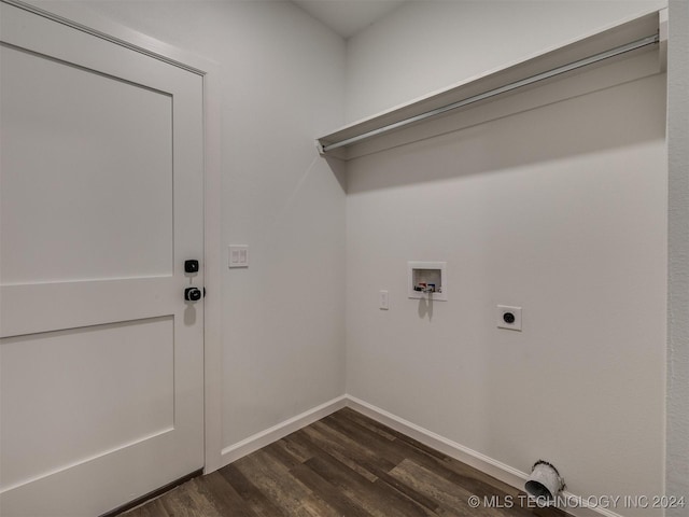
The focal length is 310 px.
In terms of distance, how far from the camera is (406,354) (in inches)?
77.9

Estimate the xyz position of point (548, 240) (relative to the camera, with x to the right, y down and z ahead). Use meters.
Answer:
(0.93, -0.08, 1.43)

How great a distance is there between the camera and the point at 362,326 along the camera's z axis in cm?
224

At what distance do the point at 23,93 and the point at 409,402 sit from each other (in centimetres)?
234

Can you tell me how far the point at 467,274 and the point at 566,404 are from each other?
0.71m

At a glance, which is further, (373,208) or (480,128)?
(373,208)

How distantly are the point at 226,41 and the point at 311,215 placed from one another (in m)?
1.05

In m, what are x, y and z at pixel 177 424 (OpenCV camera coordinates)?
(-0.82, 0.81, 1.54)

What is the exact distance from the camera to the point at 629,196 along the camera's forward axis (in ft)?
4.09

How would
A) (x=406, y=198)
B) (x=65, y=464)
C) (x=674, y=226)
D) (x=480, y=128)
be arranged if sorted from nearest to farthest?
(x=674, y=226) → (x=65, y=464) → (x=480, y=128) → (x=406, y=198)

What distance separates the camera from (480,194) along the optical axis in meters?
1.65

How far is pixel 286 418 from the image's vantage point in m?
1.98

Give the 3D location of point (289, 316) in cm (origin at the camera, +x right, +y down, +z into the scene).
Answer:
(-35, 36, 199)

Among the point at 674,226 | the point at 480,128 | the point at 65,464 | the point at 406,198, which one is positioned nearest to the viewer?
the point at 674,226

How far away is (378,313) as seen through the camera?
7.00 ft

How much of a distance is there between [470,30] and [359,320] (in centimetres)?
185

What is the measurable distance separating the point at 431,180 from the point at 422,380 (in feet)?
3.93

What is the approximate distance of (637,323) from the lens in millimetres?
1229

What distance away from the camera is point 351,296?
2.31m

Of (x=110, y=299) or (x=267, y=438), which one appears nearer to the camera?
(x=110, y=299)

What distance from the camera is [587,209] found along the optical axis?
4.39ft

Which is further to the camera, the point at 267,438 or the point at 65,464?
the point at 267,438

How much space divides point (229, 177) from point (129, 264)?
2.12ft
